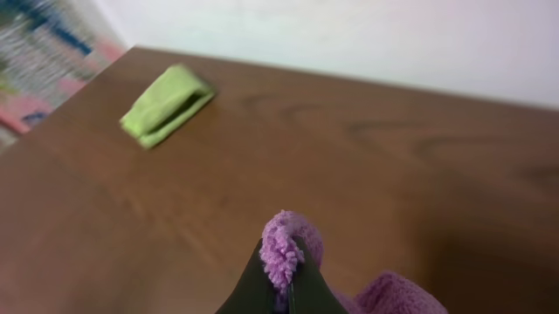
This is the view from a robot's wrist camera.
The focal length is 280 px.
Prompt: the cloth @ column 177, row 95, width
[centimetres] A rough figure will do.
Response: The breadth of the cloth @ column 177, row 95 is about 16 cm.

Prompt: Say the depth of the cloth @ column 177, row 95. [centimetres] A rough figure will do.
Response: Along the camera's viewing axis, the cloth @ column 177, row 95 is 51 cm out.

